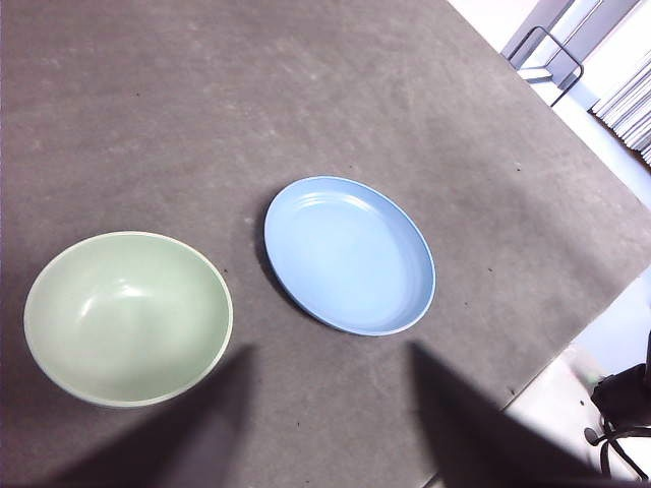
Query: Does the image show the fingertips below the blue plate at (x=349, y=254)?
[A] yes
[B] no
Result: A
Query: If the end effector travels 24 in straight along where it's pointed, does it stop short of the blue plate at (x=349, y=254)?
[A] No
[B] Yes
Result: A
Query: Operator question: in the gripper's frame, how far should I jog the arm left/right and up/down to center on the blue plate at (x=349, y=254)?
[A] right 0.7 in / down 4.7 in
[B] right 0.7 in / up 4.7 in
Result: A
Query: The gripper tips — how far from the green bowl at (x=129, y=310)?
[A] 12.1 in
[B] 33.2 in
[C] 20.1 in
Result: A
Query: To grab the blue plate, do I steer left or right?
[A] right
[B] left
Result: A
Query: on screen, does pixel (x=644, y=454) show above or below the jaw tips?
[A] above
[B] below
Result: B
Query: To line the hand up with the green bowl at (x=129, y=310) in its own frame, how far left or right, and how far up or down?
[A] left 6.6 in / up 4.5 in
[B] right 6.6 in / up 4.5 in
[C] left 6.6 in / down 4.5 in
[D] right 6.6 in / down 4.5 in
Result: C
